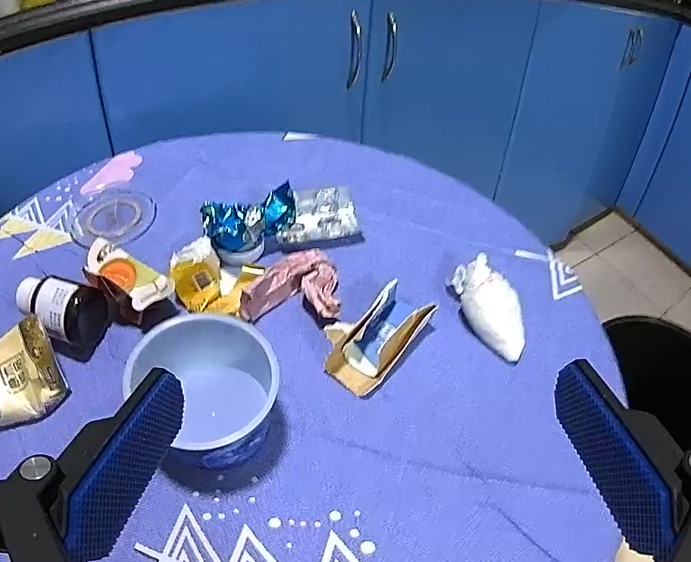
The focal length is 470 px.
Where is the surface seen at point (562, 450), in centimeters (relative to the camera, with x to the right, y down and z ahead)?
(13.6, 11.1, 26.1)

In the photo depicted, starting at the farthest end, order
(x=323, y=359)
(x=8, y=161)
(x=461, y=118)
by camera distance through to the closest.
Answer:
(x=461, y=118)
(x=8, y=161)
(x=323, y=359)

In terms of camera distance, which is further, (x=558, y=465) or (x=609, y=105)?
(x=609, y=105)

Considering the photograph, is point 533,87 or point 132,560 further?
point 533,87

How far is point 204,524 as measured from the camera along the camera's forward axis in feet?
0.731

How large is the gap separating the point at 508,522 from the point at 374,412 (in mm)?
107

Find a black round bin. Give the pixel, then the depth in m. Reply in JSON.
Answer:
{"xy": [673, 396], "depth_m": 0.443}

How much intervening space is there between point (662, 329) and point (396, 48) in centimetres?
52.5

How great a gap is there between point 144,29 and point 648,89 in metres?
1.292

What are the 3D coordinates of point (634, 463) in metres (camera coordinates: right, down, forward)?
(0.052, 0.035, 0.069)

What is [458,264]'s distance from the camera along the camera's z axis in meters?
0.379

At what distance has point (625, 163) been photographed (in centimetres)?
126.2

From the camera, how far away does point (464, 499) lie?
0.240 meters

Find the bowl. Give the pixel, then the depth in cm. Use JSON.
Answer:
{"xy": [211, 388], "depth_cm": 27.8}

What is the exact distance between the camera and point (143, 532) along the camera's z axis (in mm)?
214

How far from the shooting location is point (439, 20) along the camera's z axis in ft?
2.026

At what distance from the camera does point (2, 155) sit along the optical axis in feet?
1.437

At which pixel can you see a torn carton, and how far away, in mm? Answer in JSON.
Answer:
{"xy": [381, 339], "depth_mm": 320}

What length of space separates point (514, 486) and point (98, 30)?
574mm

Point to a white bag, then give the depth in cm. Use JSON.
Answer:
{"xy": [491, 305], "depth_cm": 31.8}

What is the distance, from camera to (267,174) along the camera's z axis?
1.497 feet
